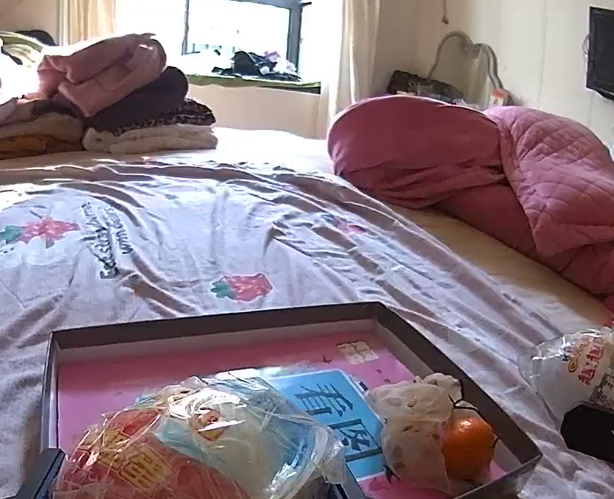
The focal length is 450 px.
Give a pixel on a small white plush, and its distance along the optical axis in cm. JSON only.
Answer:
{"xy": [411, 422], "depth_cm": 26.5}

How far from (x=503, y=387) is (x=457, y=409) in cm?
12.7

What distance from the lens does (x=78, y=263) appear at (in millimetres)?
468

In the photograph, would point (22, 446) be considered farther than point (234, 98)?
No

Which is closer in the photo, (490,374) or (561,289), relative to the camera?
(490,374)

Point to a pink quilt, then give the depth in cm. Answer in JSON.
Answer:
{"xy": [570, 201], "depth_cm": 71.7}

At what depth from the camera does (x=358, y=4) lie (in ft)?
9.316

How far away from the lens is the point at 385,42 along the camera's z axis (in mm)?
3121

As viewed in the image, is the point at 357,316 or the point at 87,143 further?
the point at 87,143

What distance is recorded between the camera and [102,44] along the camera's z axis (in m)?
1.075

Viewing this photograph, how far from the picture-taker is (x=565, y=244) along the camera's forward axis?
698mm

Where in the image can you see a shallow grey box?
(487, 408)

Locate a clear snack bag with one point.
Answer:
(188, 496)

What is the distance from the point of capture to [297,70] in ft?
11.555

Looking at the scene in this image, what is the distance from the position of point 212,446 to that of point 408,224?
70.4 cm

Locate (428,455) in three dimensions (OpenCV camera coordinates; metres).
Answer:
(0.081, 0.121, 0.254)

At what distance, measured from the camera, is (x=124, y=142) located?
3.682 feet

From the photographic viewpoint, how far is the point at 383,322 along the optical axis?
1.413 ft

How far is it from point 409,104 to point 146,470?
0.996 metres

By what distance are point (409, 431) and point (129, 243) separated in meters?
0.409

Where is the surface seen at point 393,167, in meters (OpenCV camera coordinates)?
(0.187, -0.176, 0.950)
